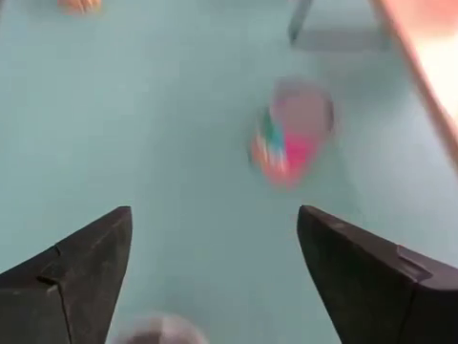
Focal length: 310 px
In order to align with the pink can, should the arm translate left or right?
right
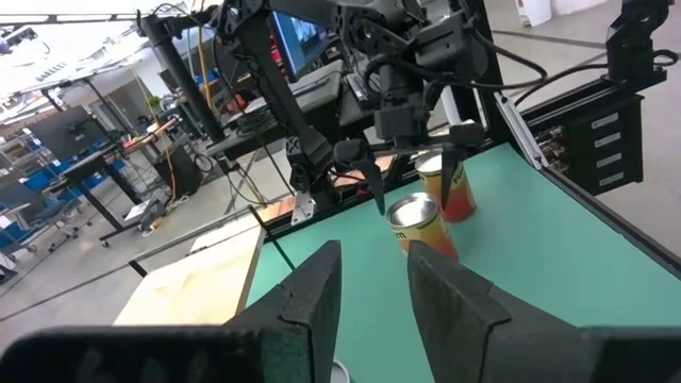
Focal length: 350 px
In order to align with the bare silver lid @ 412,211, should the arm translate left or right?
right
